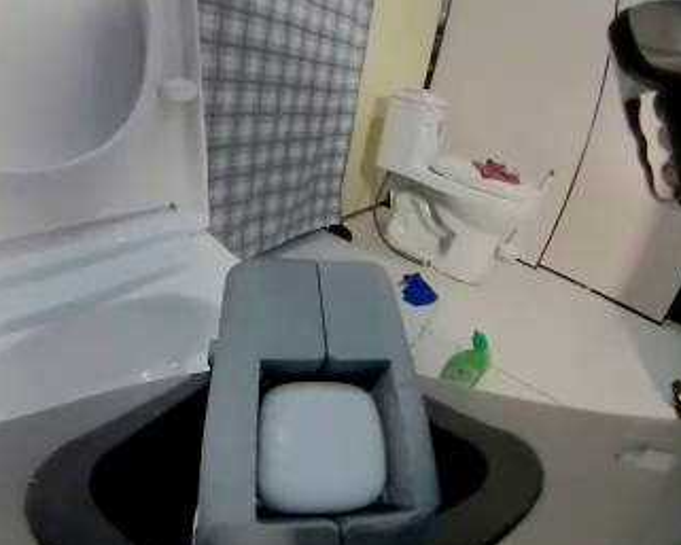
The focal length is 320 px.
the toilet brush at (323, 448) distance from viewpoint (mm)	78
point (363, 117) observed depth (mm)	1184
camera-nearest of point (43, 153) and point (431, 236)	point (43, 153)
